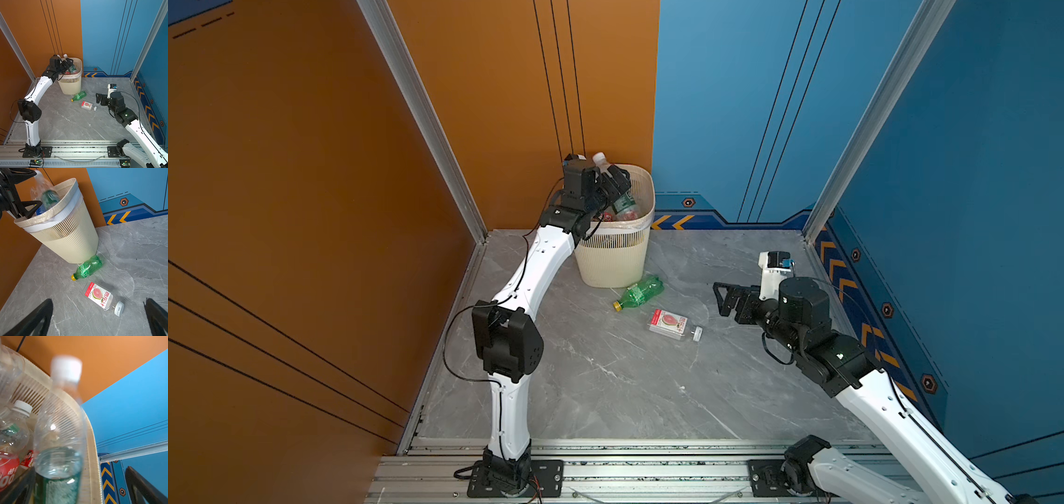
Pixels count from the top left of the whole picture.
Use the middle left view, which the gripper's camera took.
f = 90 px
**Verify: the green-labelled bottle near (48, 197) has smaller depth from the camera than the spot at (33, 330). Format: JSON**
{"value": false}

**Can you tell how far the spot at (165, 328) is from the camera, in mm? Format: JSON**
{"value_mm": 60}

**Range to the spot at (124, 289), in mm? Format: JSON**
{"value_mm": 342}

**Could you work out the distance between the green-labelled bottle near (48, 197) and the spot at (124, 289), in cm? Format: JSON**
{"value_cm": 41.4}

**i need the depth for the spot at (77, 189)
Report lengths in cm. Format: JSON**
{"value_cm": 36.1}

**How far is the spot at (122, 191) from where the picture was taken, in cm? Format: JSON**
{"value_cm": 43.5}

